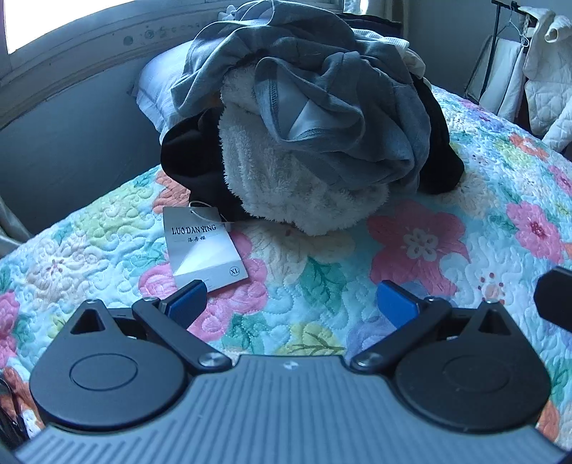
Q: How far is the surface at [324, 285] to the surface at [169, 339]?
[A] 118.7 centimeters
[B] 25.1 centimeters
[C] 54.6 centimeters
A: [B]
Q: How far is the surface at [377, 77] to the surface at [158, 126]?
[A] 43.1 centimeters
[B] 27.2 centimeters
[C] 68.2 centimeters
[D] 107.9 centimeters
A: [A]
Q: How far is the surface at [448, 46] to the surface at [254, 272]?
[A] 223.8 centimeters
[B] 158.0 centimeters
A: [B]
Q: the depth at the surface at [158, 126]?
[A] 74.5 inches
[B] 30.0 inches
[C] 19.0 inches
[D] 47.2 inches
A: [C]
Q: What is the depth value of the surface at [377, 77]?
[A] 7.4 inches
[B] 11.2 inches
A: [B]
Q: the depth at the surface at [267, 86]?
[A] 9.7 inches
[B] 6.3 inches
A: [A]
